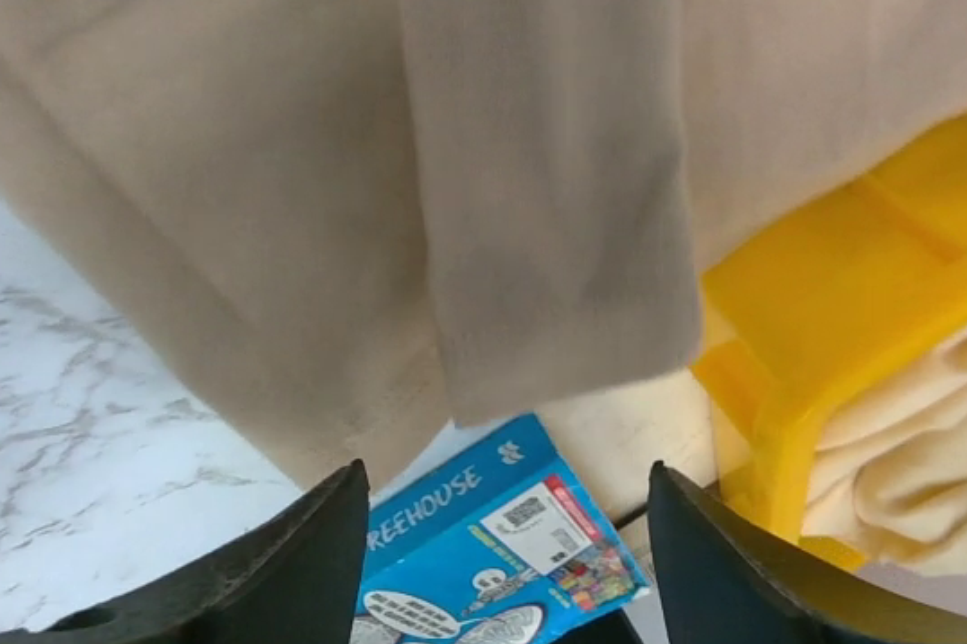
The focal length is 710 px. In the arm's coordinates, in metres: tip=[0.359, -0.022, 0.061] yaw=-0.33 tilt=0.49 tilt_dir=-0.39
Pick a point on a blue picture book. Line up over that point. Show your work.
Blue picture book: at (468, 569)
Going straight down, the gripper lands at: (468, 415)
Gap right in the image ≈ -0.002 m
Gap up in the image ≈ -0.095 m
Image right, in the arm's axes = (cos(yaw), sin(yaw)) = (cos(-0.33), sin(-0.33)) = (0.946, -0.324)
Image up, in the arm's axes = (-sin(yaw), cos(yaw)) = (0.324, 0.946)
Move = gap right · image right + gap up · image up = -0.002 · (0.946, -0.324) + (-0.095) · (0.324, 0.946) = (-0.033, -0.089) m
Goal = tip + move = (0.359, -0.022) + (-0.033, -0.089) = (0.326, -0.111) m
Length of the move = √((-0.033)² + (-0.089)²) = 0.095 m
Lined up to begin with (within 0.02 m)? 0.095 ≥ 0.02, so no
